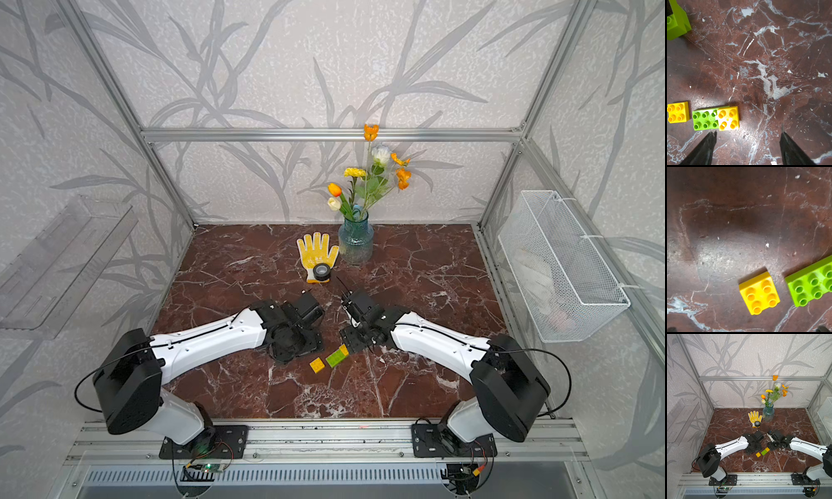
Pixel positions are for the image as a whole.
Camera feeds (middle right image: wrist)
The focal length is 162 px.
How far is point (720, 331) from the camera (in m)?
0.17
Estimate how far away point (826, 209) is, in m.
0.15
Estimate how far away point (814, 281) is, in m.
0.16
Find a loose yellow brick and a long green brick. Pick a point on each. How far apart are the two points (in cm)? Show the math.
Loose yellow brick: pixel (759, 294), depth ≈ 15.3 cm
Long green brick: pixel (811, 285), depth ≈ 15.4 cm
Offset in the image plane ≈ 5.1 cm
Depth offset = 15.4 - 15.3 = 0.1 cm
Distance = √(offset in the image plane² + depth offset²) = √(5.1² + 0.1²) = 5.1 cm
